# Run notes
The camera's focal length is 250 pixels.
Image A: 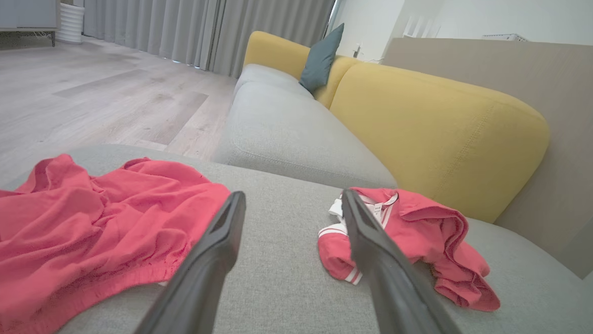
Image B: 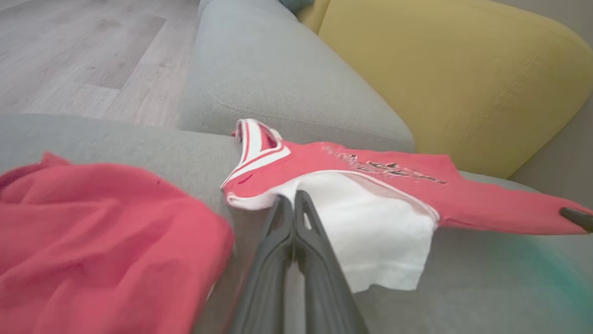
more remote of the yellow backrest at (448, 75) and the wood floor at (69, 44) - the wood floor
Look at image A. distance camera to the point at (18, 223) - 6.7 in
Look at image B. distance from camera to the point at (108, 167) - 6.6 in
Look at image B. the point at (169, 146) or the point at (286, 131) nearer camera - the point at (169, 146)
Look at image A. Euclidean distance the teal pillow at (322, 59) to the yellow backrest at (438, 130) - 51.0 in
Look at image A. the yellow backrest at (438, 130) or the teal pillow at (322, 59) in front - the yellow backrest
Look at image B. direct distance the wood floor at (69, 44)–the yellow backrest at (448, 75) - 60.4 in
